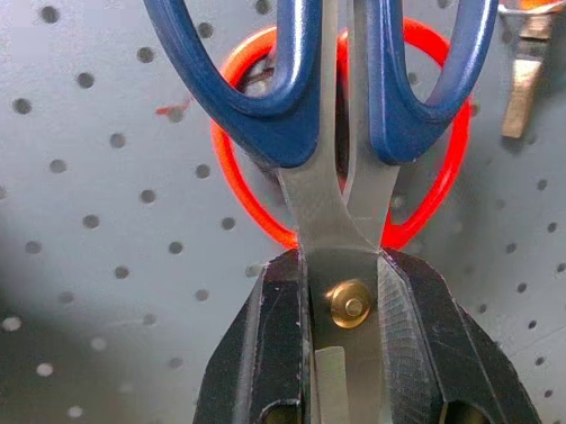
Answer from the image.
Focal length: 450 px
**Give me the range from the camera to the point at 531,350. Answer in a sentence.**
It's 26.3 cm away.

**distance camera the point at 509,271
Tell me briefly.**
Maybe 24.2 cm.

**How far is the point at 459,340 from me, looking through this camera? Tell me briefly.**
6.7 cm.

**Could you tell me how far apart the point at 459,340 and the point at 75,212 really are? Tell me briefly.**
17.6 cm or so.

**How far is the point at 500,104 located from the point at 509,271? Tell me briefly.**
Straight line: 9.4 cm.

